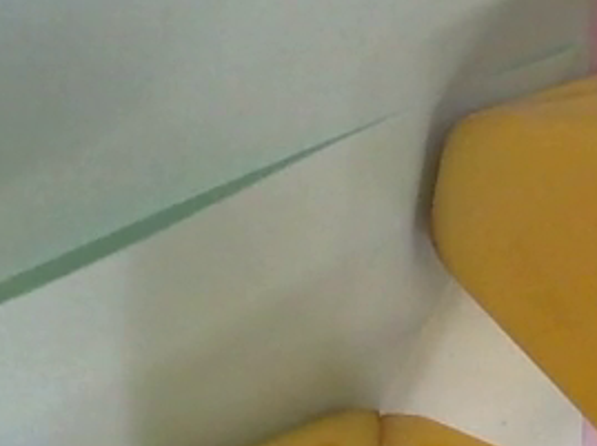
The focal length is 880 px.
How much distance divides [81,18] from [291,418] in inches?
1.78

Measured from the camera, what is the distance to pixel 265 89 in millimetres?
77

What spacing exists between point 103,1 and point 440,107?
0.037 m

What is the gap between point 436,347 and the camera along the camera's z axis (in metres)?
0.099

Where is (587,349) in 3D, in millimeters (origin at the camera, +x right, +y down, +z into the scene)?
(25, 11, 74)

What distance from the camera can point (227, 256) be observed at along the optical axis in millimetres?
80

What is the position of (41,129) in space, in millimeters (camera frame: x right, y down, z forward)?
(-19, -7, 67)

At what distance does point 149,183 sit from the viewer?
7.3cm

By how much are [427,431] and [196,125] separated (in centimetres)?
3.8

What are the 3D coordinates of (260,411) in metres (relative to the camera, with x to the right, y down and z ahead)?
(-0.003, 0.018, 0.087)

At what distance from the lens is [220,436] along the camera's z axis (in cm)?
8.6

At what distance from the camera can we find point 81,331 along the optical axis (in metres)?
0.074

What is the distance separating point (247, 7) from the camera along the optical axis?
0.241 feet

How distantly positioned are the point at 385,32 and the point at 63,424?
0.045 m

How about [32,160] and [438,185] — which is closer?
[32,160]

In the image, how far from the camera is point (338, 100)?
82 mm

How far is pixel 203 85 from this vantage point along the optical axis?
0.073m

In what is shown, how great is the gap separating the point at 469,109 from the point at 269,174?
2.5 cm
